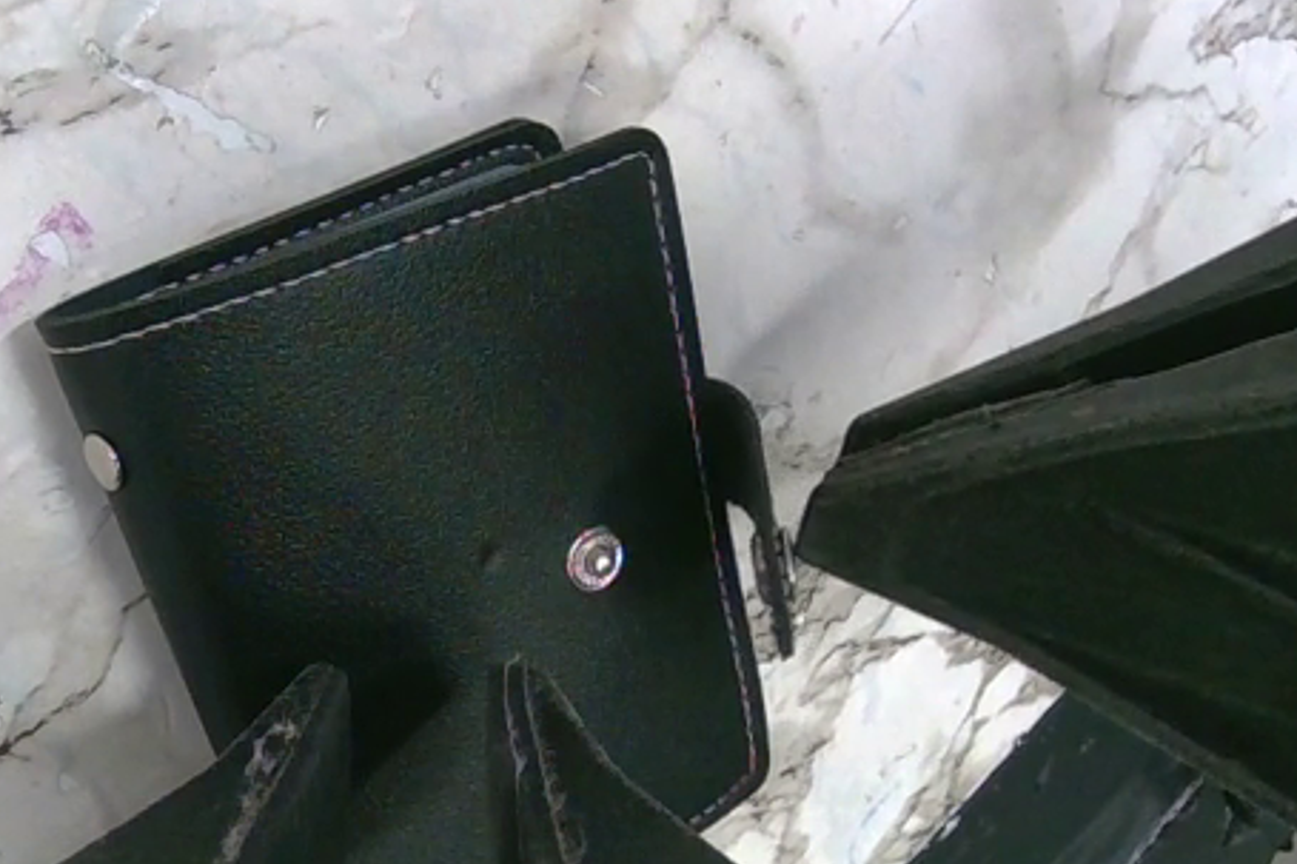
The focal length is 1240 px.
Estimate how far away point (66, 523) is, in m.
0.14
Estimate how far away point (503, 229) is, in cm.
14.6
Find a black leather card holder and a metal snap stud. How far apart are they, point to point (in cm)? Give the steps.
Black leather card holder: pixel (409, 423), depth ≈ 14.7 cm
Metal snap stud: pixel (594, 557), depth ≈ 16.5 cm
Gap in the image plane ≈ 2.9 cm
Depth gap = 16.5 − 14.7 = 1.8 cm
Distance = √(gap in the image plane² + depth gap²) = √(2.9² + 1.8²) = 3.4 cm
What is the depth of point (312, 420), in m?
0.14
